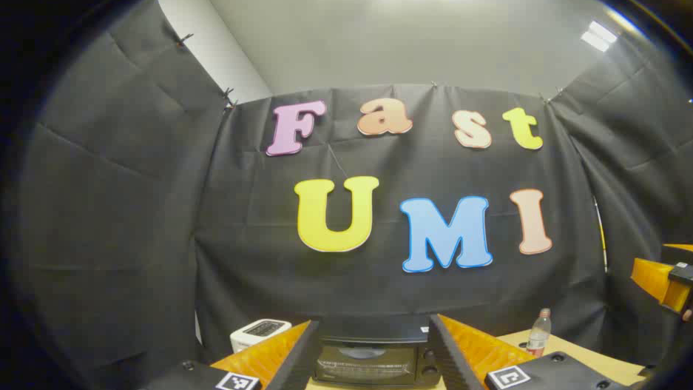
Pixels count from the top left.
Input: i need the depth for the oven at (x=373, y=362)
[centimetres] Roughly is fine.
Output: around 44 centimetres
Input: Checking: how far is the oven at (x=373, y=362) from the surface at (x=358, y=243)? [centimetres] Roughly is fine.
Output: around 50 centimetres
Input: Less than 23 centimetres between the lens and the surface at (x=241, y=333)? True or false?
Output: false
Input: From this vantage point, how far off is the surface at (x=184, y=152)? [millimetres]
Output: around 934 millimetres
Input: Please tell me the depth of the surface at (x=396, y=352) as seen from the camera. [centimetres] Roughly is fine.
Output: around 44 centimetres
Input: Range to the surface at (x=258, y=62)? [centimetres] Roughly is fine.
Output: around 232 centimetres
